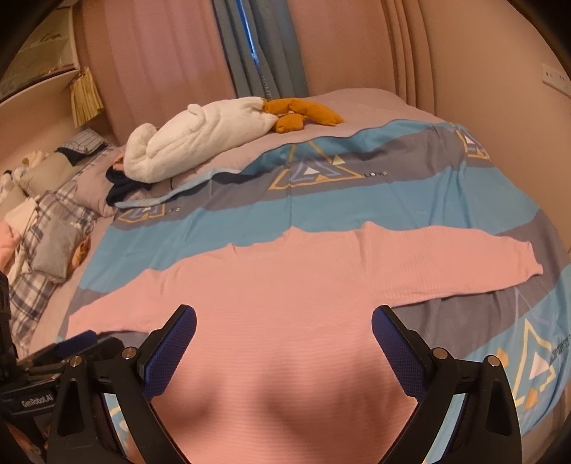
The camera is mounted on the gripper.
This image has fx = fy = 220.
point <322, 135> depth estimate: 54.1 cm.
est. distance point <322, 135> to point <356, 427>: 61.8 cm.
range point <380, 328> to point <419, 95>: 158.1 cm.
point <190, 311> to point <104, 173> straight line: 108.9 cm.
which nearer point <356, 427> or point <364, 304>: Point <356, 427>.
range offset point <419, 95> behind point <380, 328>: 88.7 cm.
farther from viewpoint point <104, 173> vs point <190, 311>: Point <104, 173>.
